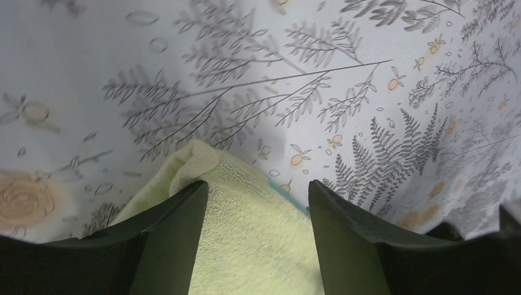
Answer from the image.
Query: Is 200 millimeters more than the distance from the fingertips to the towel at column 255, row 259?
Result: Yes.
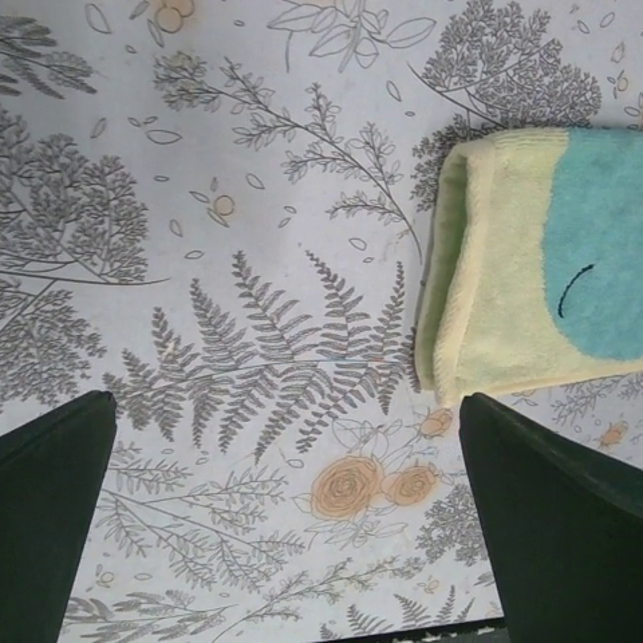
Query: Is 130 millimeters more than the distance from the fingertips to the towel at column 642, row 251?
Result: No.
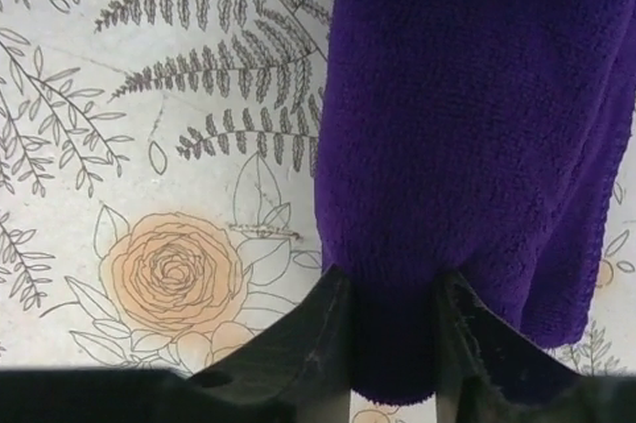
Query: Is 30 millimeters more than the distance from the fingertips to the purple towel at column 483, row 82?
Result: No.
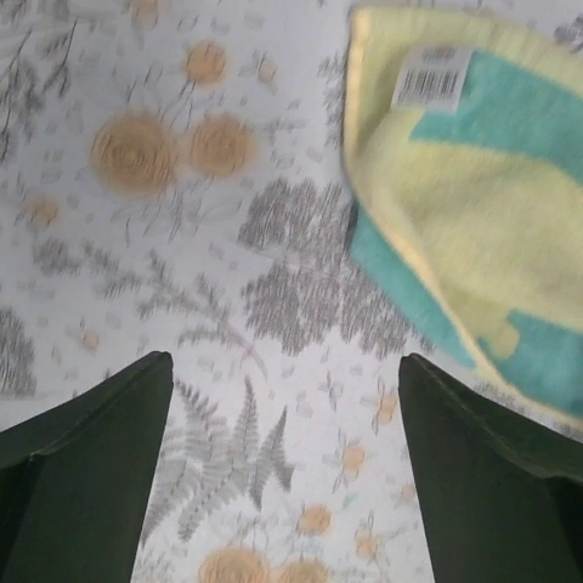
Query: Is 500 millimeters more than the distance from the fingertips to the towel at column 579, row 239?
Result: Yes.
